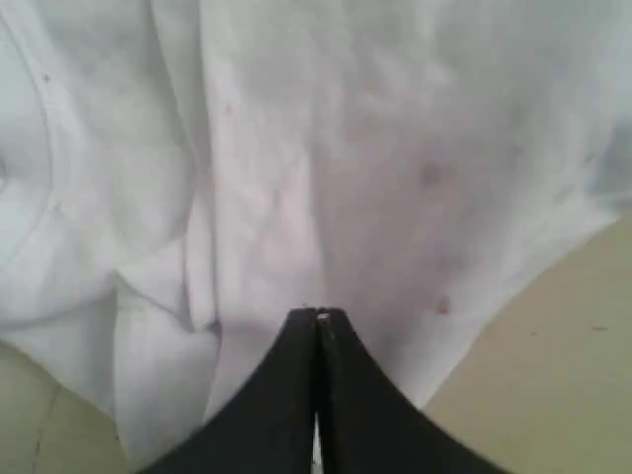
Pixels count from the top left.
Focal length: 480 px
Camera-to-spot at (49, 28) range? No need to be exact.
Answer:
roughly 16 centimetres
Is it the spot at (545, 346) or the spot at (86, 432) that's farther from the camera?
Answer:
the spot at (86, 432)
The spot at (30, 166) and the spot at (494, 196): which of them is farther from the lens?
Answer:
the spot at (30, 166)
